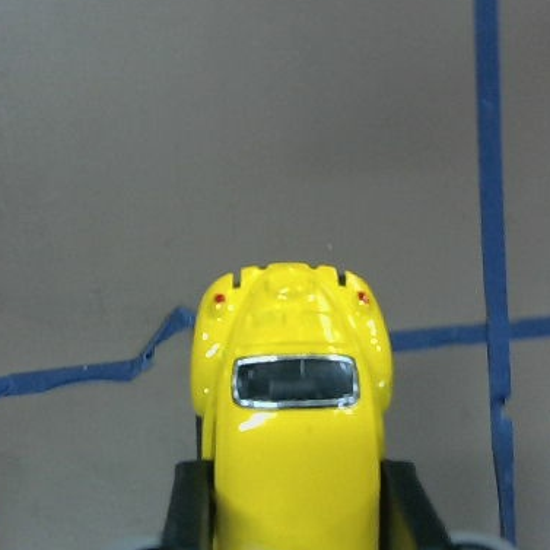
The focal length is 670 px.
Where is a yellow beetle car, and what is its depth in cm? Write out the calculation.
Position in the image: (291, 346)
Edges: (199, 434), (382, 435)
Size in the image = sqrt((382 - 199)^2 + (435 - 434)^2) = 183 px
True size: about 4.3 cm
Distance from the camera = focal length * true size / size in the image = 670 * 4.3 / 183 = 15.7 cm
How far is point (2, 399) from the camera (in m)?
0.291
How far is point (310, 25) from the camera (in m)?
0.271
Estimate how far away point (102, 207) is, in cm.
28.0
